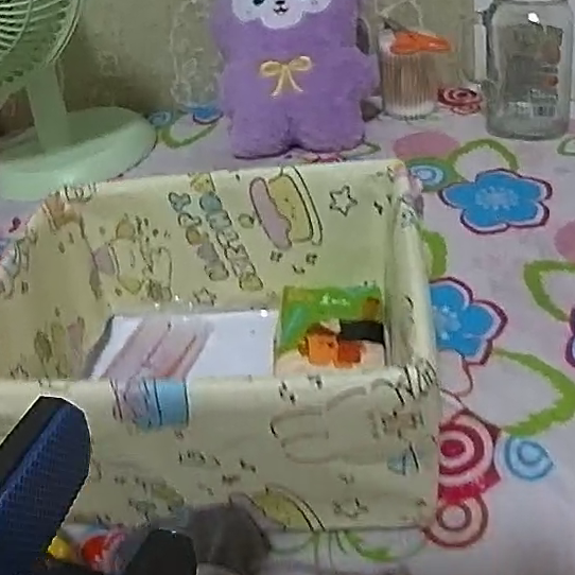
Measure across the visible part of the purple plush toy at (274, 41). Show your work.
Real span ≈ 12.2 cm
Edge pixels: (219, 48), (356, 33)
Span in the image = √((356 − 219)² + (48 − 33)²) = 138 px
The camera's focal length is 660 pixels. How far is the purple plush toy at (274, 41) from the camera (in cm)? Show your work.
Distance from the camera = focal length × real span ÷ span in the image = 660 × 12.2 ÷ 138 = 58.3 cm
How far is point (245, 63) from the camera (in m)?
0.55
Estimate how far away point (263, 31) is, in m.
0.54
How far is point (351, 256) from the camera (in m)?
0.35
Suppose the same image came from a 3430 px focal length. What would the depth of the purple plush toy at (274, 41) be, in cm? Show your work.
Distance from the camera = focal length × real span ÷ span in the image = 3430 × 12.2 ÷ 138 = 303.2 cm
